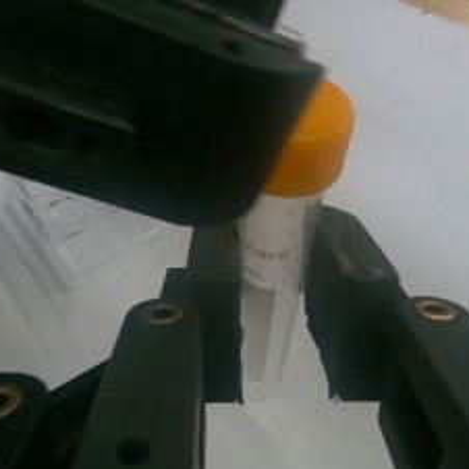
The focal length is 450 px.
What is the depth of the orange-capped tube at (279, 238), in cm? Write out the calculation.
Real size ~ 1.4 cm
Edges: (240, 226), (309, 247)
Apparent size = sqrt((309 - 240)**2 + (247 - 226)**2) = 72 px
Distance from the camera = focal length * real size / apparent size = 450 * 1.4 / 72 = 8.8 cm
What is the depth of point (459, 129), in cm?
29.0
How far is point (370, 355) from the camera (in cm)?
7.9
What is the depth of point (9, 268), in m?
0.224
